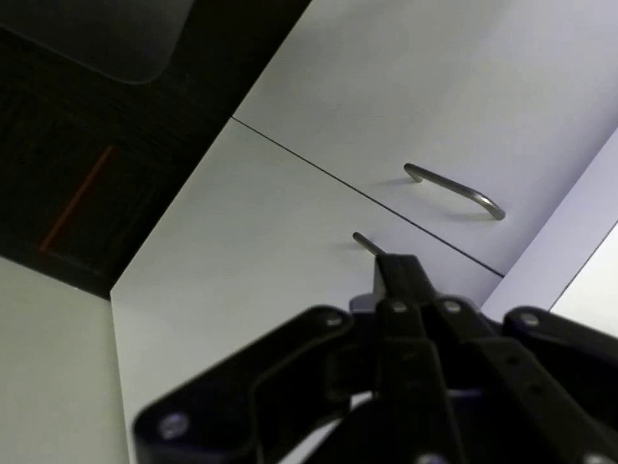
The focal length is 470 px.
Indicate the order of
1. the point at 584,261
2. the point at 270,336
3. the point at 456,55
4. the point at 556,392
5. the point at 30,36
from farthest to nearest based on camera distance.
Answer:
the point at 456,55, the point at 584,261, the point at 30,36, the point at 270,336, the point at 556,392

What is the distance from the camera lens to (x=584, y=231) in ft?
0.969

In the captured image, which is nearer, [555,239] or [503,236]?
[555,239]

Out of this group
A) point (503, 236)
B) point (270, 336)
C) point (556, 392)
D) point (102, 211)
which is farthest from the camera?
point (102, 211)

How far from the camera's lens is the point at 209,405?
0.295 feet

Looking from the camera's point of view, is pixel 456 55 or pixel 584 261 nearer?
pixel 584 261

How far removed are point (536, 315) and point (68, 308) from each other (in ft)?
3.001

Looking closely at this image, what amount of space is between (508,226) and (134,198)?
0.859 meters

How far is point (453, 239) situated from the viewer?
397mm

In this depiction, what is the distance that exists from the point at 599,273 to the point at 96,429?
0.605 metres

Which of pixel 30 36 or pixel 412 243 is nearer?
pixel 30 36

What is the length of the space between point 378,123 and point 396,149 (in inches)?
2.63

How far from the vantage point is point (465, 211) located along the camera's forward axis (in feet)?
1.314

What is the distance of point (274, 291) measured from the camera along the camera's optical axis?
578mm

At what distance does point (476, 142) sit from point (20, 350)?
0.669 meters

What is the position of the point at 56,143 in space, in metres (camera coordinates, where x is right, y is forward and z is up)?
(-0.497, 0.931, 0.174)

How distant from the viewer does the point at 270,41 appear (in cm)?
103.6

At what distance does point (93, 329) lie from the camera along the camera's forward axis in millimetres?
858

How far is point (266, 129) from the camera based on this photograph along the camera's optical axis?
833mm

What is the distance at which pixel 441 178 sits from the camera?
406 mm

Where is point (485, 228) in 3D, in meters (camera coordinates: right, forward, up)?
(0.141, 0.377, 0.003)

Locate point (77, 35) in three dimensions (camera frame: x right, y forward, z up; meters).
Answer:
(-0.116, 0.238, 0.099)

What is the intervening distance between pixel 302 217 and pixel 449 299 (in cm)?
48.2
